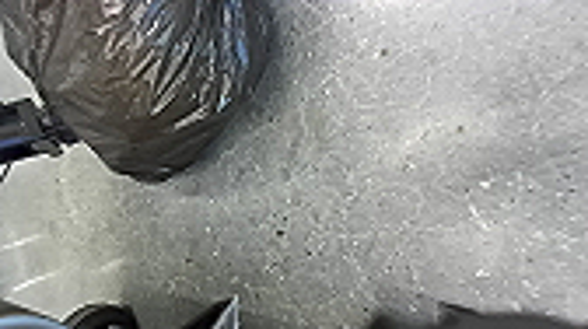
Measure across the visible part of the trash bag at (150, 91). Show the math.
Real size ≈ 20.8 cm
Opposite edges: (40, 91), (250, 91)
Apparent size = 250 - 40 = 210 px
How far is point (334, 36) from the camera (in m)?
0.322
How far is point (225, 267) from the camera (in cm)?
45.8
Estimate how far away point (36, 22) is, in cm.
29.7
